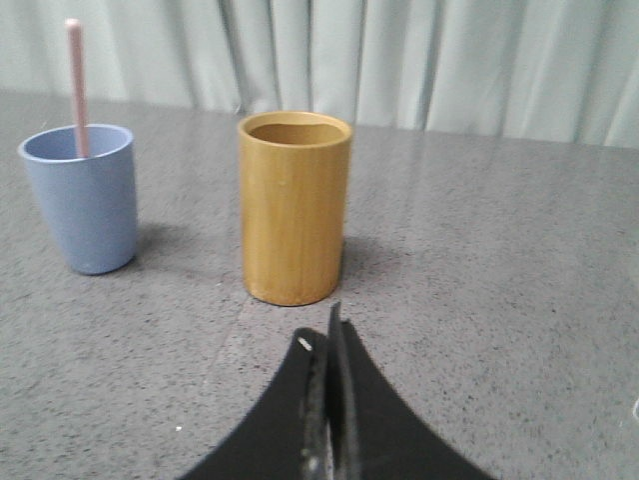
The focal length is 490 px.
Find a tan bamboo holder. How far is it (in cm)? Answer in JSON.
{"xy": [294, 152], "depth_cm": 31.7}
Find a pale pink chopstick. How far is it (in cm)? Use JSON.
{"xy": [74, 27], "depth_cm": 26.8}
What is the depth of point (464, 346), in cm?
34.7
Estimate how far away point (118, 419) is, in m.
0.286
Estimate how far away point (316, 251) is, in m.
0.359
